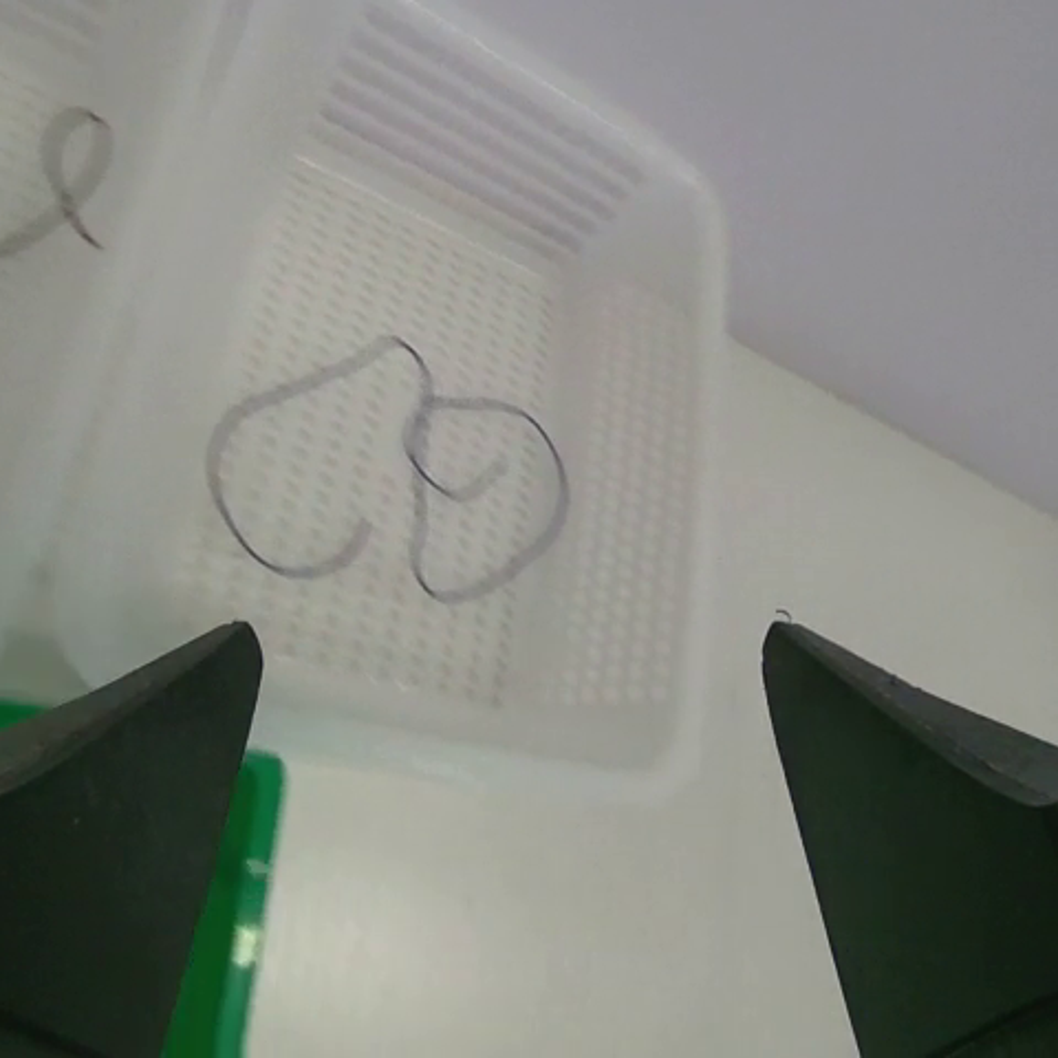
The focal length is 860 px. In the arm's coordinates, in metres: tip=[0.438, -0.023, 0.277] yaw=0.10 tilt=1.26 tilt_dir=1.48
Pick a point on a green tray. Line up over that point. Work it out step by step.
Green tray: at (210, 1015)
Spot straight below the gripper: (162, 757)
Gap right in the image ~ 0.022 m
Gap up in the image ~ -0.094 m
Image right, in the arm's axes = (cos(yaw), sin(yaw)) = (cos(0.10), sin(0.10)) = (0.995, 0.100)
Image up, in the arm's axes = (-sin(yaw), cos(yaw)) = (-0.100, 0.995)
Move = gap right * image right + gap up * image up = 0.022 * (0.995, 0.100) + (-0.094) * (-0.100, 0.995) = (0.031, -0.091) m
Goal = tip + move = (0.438, -0.023) + (0.031, -0.091) = (0.469, -0.114) m
Length of the move = sqrt(0.031**2 + (-0.091)**2) = 0.096 m
Lined up already (within 0.02 m)? 0.096 >= 0.02, so no
